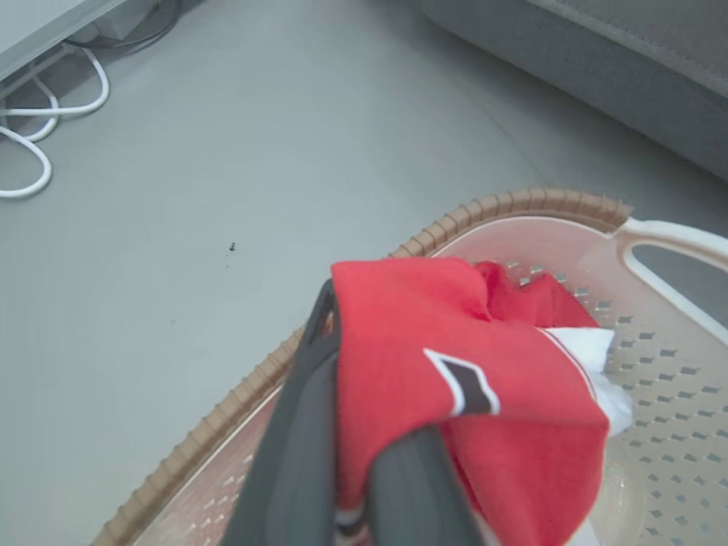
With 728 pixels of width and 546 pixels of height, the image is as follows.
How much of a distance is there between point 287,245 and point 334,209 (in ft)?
0.184

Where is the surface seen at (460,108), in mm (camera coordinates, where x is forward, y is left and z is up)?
(390, -104, 176)

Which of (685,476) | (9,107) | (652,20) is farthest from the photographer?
(9,107)

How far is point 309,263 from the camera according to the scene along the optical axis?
33.1cm

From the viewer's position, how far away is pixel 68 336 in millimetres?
313

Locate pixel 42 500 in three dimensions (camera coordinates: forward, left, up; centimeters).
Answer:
(26.7, 24.2, -17.2)

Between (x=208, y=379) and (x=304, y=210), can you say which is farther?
(x=304, y=210)

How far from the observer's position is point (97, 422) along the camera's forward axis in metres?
0.287

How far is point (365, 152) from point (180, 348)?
0.251m

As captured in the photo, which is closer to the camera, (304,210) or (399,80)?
(304,210)

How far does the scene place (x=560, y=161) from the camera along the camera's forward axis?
1.179 feet

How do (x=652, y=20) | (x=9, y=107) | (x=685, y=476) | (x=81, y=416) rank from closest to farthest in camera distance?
(x=685, y=476), (x=652, y=20), (x=81, y=416), (x=9, y=107)

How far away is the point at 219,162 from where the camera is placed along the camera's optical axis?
0.376 m

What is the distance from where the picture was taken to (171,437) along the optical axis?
0.925 ft

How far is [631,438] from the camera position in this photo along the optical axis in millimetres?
237

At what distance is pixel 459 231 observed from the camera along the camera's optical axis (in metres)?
0.166

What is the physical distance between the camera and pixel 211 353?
0.305 m

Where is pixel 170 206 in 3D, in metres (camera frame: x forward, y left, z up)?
(0.358, 0.191, 0.066)

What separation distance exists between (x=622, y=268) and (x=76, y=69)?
59.8 centimetres

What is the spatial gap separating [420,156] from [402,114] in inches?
2.31

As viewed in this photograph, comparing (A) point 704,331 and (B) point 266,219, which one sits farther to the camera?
(B) point 266,219

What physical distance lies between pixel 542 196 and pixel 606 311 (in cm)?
8.1

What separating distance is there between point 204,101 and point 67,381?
0.312 m
